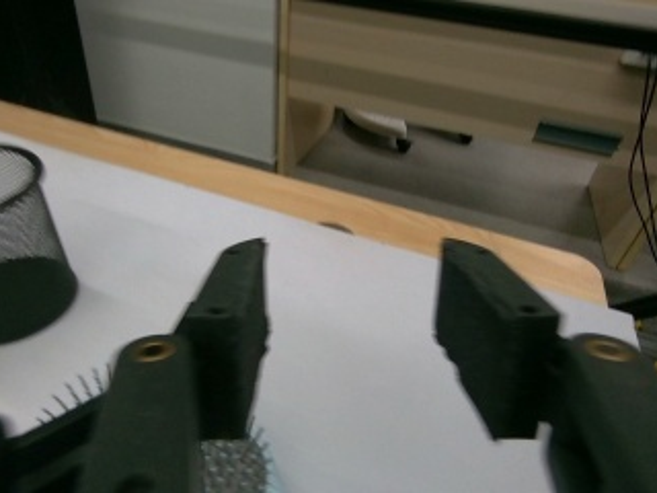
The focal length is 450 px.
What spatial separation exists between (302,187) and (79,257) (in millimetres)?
238

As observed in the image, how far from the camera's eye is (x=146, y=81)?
159.4 cm

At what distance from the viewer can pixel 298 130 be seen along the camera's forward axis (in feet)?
5.551

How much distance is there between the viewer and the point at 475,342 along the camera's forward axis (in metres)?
0.083

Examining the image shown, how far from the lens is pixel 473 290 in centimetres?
8.3

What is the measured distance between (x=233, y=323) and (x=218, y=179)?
44.3cm

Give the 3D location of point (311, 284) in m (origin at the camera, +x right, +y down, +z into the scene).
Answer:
(-0.014, 0.029, 0.346)

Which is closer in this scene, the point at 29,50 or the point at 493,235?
the point at 493,235

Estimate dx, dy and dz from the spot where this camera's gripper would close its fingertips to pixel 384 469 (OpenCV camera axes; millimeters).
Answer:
(25, 113, 127)

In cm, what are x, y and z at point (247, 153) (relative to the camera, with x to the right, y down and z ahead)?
(-30.0, -34.5, 164.0)

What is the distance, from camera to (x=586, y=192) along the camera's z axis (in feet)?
5.937

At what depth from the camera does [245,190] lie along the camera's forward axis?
0.481 m

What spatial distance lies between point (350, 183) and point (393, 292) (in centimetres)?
137.7

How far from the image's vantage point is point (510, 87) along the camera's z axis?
1.244 m

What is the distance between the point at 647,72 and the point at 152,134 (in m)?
1.600

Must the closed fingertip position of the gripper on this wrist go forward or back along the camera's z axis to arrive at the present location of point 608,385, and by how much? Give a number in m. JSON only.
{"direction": "back", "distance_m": 0.054}

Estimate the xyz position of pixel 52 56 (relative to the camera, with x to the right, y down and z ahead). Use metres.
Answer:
(-0.811, -0.558, 1.276)

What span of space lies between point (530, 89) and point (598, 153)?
0.266 metres

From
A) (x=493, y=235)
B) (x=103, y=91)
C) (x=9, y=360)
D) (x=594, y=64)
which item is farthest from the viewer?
(x=103, y=91)

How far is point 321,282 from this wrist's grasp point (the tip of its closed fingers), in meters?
0.237

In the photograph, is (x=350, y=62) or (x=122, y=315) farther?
(x=350, y=62)

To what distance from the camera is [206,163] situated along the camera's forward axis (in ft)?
1.699

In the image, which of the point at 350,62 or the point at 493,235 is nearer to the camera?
the point at 493,235

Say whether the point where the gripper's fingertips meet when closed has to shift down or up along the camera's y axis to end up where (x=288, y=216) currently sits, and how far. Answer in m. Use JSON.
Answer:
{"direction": "up", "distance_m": 0.034}

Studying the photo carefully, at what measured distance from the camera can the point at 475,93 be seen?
1.291 meters

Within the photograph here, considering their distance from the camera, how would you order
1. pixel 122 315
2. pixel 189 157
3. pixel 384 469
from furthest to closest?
pixel 189 157
pixel 122 315
pixel 384 469

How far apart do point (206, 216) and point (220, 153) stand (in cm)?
134.9
